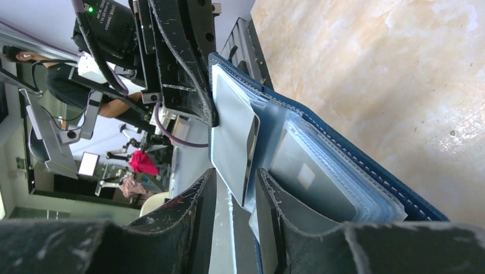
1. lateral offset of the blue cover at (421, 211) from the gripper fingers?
6.9 cm to the right or so.
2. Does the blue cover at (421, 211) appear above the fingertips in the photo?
No.
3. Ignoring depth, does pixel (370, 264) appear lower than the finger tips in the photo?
Yes.
